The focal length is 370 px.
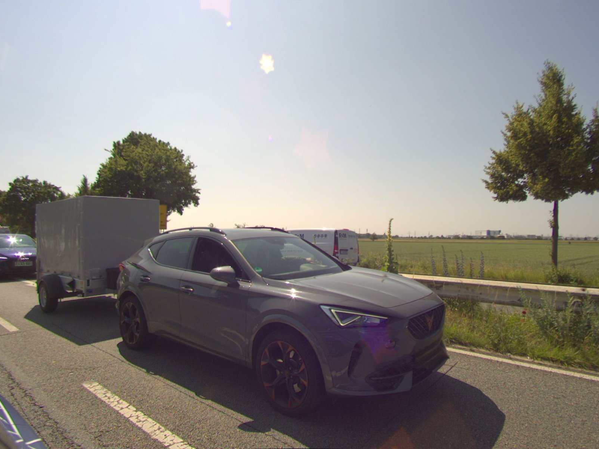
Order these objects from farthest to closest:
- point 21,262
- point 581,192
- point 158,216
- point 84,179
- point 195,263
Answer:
1. point 84,179
2. point 581,192
3. point 21,262
4. point 158,216
5. point 195,263

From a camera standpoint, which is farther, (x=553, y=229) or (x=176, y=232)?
(x=553, y=229)

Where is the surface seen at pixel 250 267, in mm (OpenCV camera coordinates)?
(-617, 528, 4689)

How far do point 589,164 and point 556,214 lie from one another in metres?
2.67

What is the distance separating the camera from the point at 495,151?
1820cm

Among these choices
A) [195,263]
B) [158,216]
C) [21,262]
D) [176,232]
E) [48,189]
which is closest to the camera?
[195,263]

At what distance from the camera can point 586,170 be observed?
1548cm

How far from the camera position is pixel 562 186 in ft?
54.6

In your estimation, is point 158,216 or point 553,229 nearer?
point 158,216

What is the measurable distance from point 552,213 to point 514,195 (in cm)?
176

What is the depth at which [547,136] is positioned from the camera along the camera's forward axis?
53.1 ft

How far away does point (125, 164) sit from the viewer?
122 ft

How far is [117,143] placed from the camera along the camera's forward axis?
39265 millimetres

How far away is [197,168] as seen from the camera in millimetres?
39262

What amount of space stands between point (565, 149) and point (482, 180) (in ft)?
12.5

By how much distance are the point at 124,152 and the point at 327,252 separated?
36185 mm

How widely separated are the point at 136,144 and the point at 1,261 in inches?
1239

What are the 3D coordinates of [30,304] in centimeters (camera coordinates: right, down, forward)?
(-568, 164, 785)

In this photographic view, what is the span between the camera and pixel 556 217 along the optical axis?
17.2m

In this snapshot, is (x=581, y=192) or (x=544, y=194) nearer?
(x=544, y=194)

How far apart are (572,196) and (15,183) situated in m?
80.9

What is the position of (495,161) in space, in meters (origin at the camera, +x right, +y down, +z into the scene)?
(9.52, -2.99, 18.17)

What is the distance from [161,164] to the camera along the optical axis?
3818 centimetres
